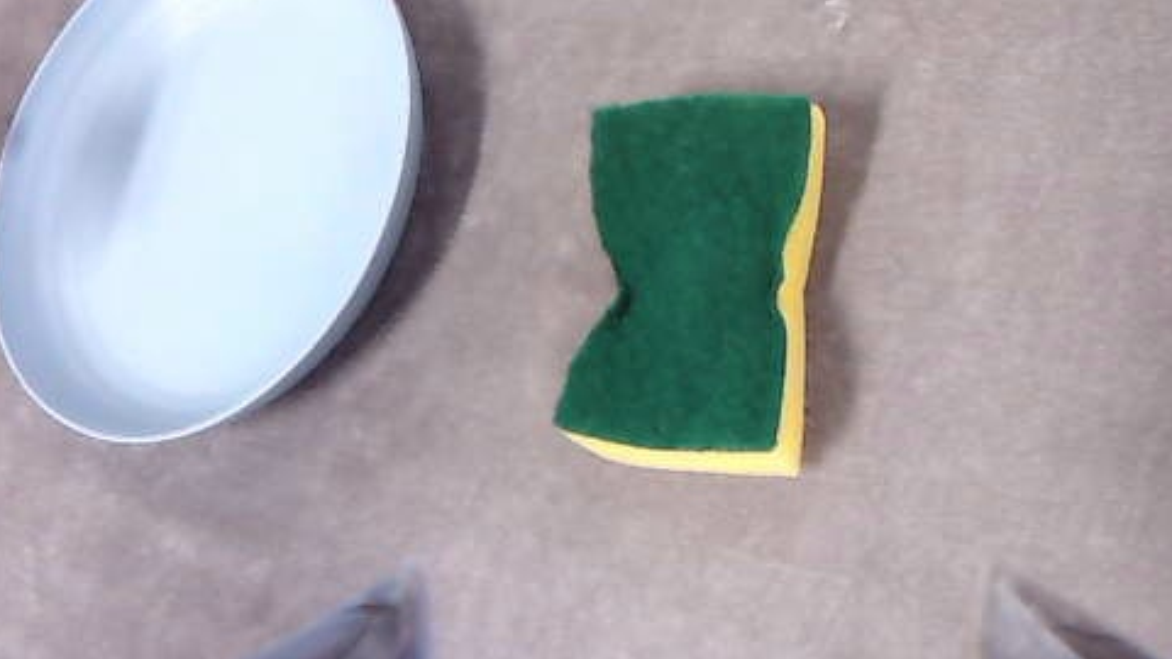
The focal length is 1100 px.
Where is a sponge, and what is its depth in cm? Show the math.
Position in the image: (694, 281)
Edges: (677, 468), (704, 96)
Size in the image = √((704 - 677)² + (468 - 96)²) = 373 px
Actual size ≈ 10.4 cm
Distance from the camera = focal length × actual size / size in the image = 1100 × 10.4 / 373 = 30.7 cm
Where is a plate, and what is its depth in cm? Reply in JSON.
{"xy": [201, 169], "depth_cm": 42.5}
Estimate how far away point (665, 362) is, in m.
0.299
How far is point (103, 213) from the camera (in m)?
0.441
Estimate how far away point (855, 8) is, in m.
0.333
